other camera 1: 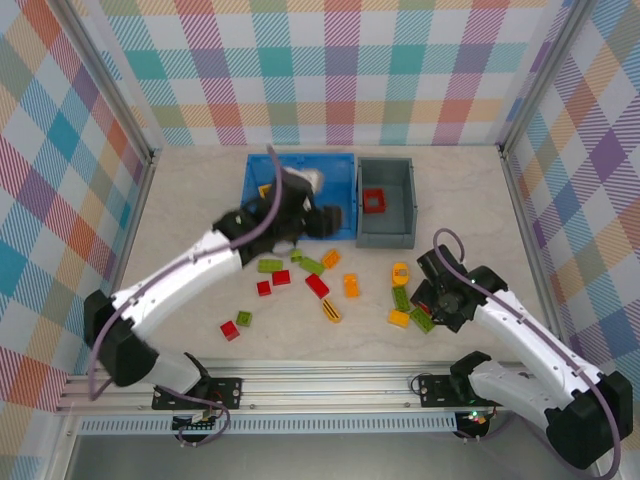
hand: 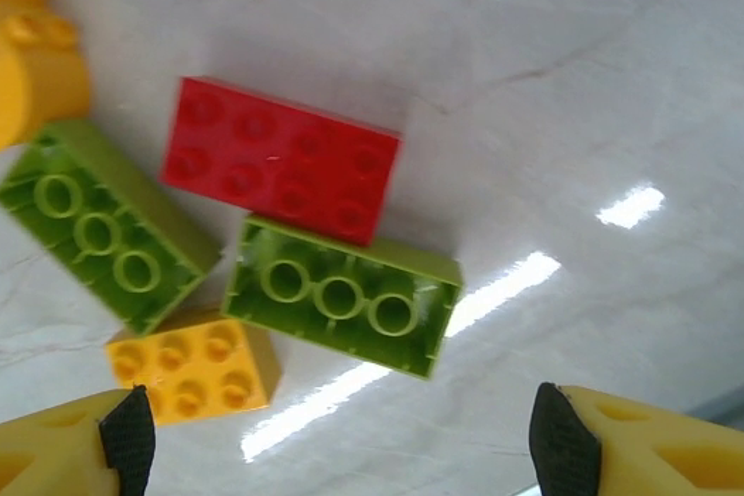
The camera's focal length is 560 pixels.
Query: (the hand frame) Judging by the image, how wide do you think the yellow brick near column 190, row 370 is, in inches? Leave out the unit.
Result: 1.4
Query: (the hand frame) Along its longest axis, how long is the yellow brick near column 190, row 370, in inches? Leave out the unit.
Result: 2.0
